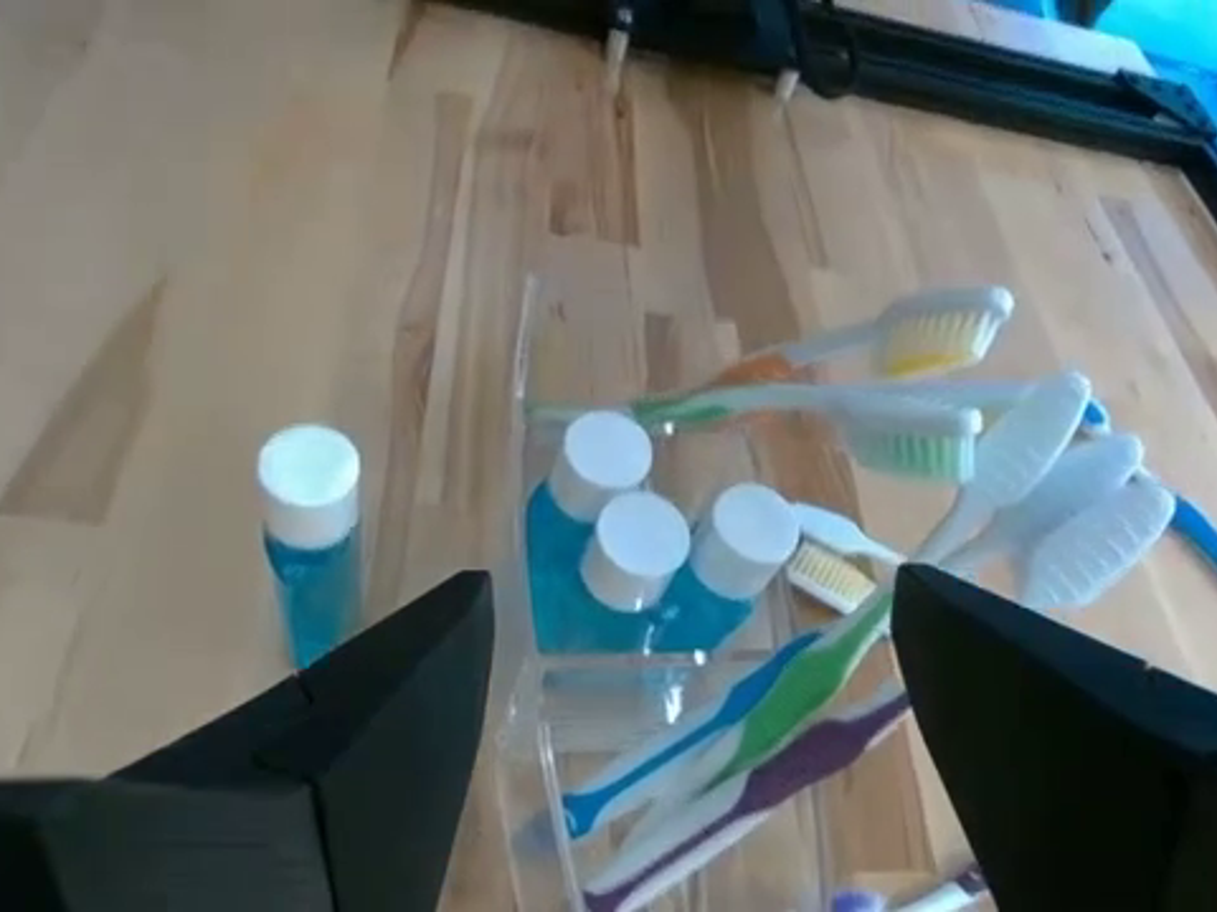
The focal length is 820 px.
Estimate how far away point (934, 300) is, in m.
0.16
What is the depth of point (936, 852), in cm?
26.1
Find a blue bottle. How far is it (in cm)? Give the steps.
Pixel: (604, 457)
Endpoints: (531, 602), (622, 416)
Span in the image = √((622 - 531)² + (602 - 416)²) = 207 px
Real span ≈ 5.2 cm
Distance from the camera = focal length · real span / span in the image = 820 · 5.2 / 207 = 20.6 cm
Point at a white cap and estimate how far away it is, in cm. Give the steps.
Pixel: (305, 457)
Endpoints: (309, 424), (309, 548)
Span in the image = 548 - 424 = 124 px
Real span ≈ 2.9 cm
Distance from the camera = focal length · real span / span in the image = 820 · 2.9 / 124 = 19.2 cm
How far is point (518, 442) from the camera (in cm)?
31.3
